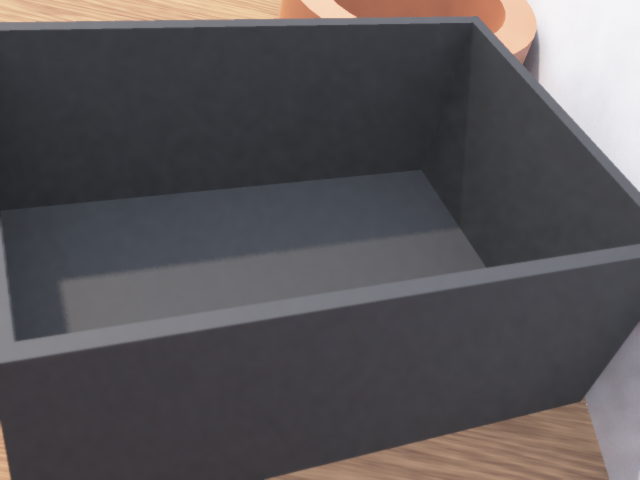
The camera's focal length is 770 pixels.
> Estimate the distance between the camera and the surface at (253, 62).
237mm
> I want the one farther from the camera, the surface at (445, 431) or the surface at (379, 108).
The surface at (379, 108)
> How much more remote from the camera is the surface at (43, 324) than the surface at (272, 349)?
58mm
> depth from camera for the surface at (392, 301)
160mm
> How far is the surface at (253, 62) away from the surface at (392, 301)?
108mm
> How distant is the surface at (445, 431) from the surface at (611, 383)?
51mm
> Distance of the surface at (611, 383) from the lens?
222mm
